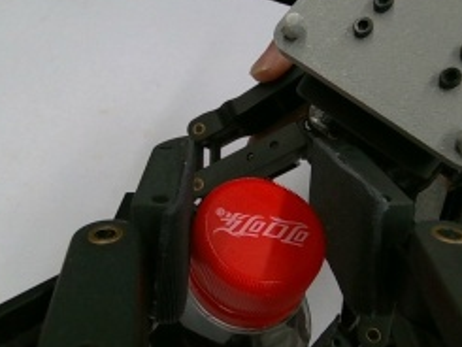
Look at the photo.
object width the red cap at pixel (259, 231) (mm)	29
